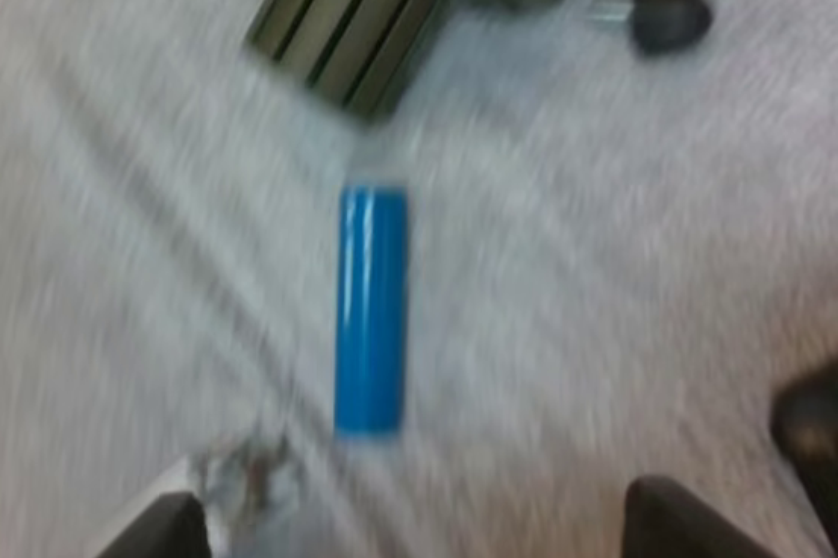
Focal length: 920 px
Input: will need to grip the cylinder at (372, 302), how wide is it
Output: 0.7in
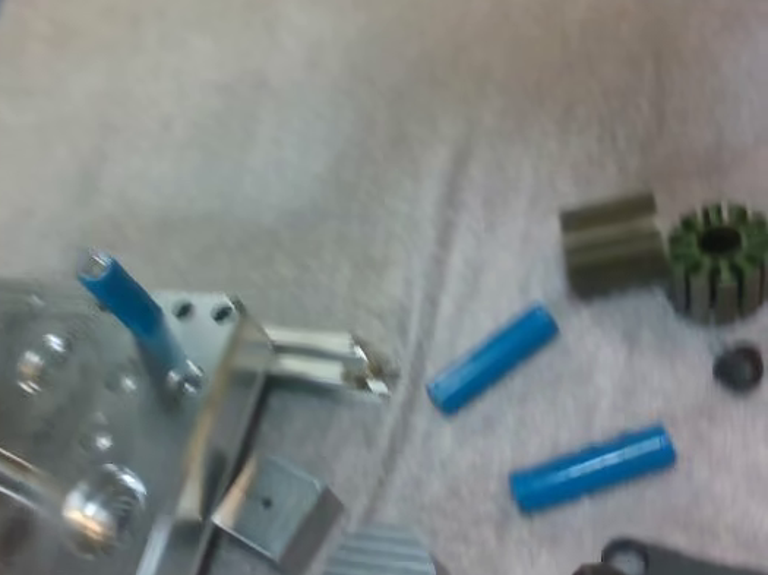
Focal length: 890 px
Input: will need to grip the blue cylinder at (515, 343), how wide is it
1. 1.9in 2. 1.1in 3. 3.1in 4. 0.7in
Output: 4
